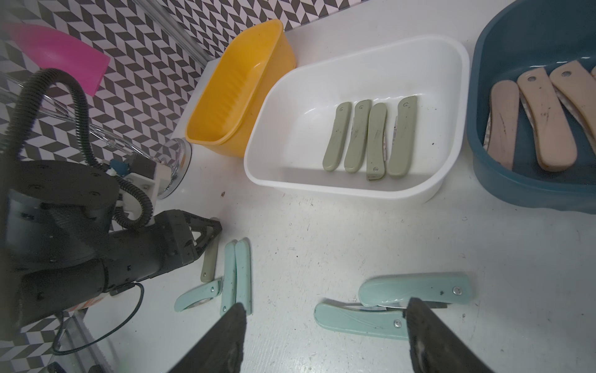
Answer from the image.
| the yellow box at (x=245, y=80) depth | 0.498m. |
| the white box at (x=370, y=65) depth | 0.251m. |
| point (x=441, y=90) depth | 0.244m. |
| point (x=512, y=87) depth | 0.207m. |
